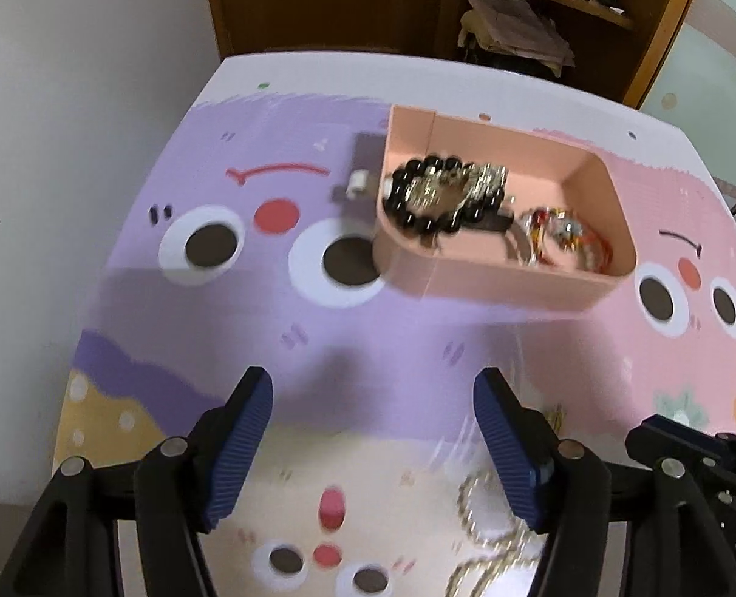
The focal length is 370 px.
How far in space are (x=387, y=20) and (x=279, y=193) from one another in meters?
1.249

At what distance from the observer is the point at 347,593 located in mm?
151

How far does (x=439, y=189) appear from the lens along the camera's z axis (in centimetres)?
23.9

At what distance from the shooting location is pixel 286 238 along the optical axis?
0.248 m

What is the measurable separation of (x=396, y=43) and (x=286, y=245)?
4.345ft

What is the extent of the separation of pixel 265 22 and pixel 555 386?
4.887 ft

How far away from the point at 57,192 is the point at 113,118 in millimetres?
265

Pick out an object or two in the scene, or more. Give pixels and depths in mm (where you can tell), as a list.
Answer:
- black round-bead bracelet (419,215)
- pale gold chain necklace (483,542)
- pastel cartoon-printed table mat (262,330): 218 mm
- pink plastic rounded-corner tray (492,281): 206 mm

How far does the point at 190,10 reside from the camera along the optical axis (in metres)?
0.874

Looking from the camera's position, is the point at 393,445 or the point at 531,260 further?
the point at 531,260

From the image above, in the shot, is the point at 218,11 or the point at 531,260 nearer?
the point at 531,260

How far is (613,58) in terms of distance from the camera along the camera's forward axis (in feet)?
2.075

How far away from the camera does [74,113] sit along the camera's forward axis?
55.1cm

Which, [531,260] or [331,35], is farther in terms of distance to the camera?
[331,35]

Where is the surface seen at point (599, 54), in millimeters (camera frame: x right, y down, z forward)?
(614, -633, 685)

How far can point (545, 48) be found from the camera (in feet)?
2.648

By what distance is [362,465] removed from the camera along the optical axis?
7.30 inches

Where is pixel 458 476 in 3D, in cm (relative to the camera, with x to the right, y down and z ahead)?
(4.9, 9.7, 18.3)
